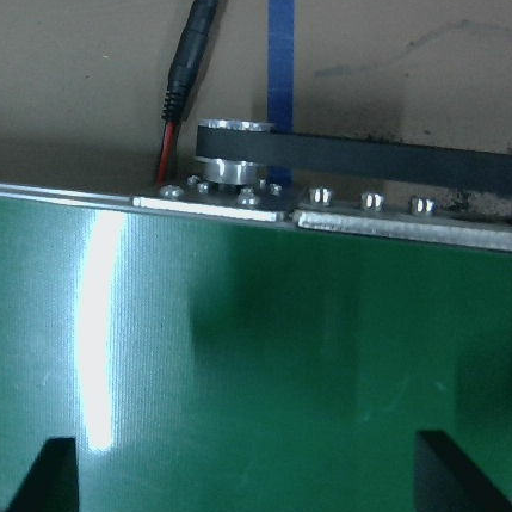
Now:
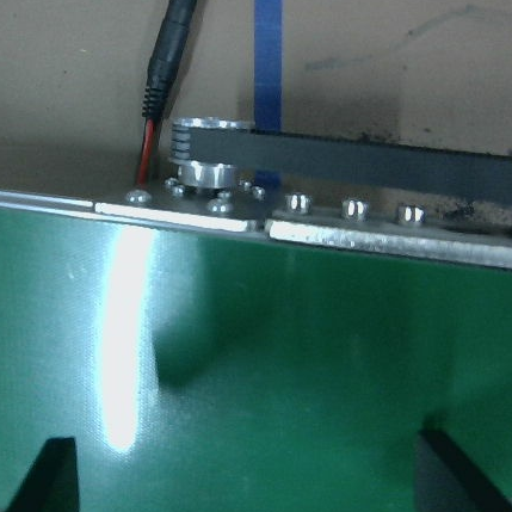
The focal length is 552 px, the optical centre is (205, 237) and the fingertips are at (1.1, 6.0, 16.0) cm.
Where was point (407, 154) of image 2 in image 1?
[417, 152]
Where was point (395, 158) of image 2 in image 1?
[407, 155]
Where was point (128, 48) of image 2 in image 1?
[147, 55]
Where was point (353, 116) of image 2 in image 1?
[359, 119]
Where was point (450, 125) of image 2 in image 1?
[447, 128]
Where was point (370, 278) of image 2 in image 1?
[387, 262]
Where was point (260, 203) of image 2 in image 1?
[279, 198]
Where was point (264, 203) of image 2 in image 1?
[282, 198]
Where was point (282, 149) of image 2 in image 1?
[304, 148]
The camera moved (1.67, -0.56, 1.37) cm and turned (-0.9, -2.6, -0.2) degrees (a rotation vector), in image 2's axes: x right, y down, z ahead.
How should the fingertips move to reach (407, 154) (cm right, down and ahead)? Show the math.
In image 1: (417, 152)
Lens distortion: small
With the camera's turn undone = (417, 152) rotated by (0.9, 2.6, 0.2) degrees = (447, 142)
Parallax in x = 447 - 407 = 40 px
Pixels from centre = 447 - 205 = 242 px
Depth = (focal length * move right - pixels from centre * move ahead) / parallax = (552 * 1.67 - 242 * 1.37) / 40 = (921.84 - 331.54) / 40 = 590.3 / 40 = 14.8 cm
Right of the camera = (x - centre x) * depth / focal length = (407 - 205) * 14.8 / 552 = 5.4 cm
Down from the camera = (y - centre y) * depth / focal length = (154 - 237) * 14.8 / 552 = -2.2 cm
From the fingertips = (right, down, depth) - fingertips = (5.4, -2.2, 14.8) - (1.1, 6.0, 16.0) = (4.3, -8.2, -1.2) cm
Is that point where the fingertips would close? no
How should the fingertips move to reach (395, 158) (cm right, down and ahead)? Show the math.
In image 1: (407, 155)
Lens distortion: small
With the camera's turn undone = (407, 155) rotated by (0.9, 2.6, 0.2) degrees = (437, 145)
Parallax in x = 437 - 395 = 42 px
Pixels from centre = 437 - 205 = 232 px
Depth = (focal length * move right - pixels from centre * move ahead) / parallax = (552 * 1.67 - 232 * 1.37) / 42 = (921.84 - 317.84) / 42 = 604 / 42 = 14.4 cm
Right of the camera = (x - centre x) * depth / focal length = (395 - 205) * 14.4 / 552 = 5.0 cm
Down from the camera = (y - centre y) * depth / focal length = (158 - 237) * 14.4 / 552 = -2.1 cm
From the fingertips = (right, down, depth) - fingertips = (5.0, -2.1, 14.4) - (1.1, 6.0, 16.0) = (3.9, -8.1, -1.6) cm
Is that point where the fingertips would close? no
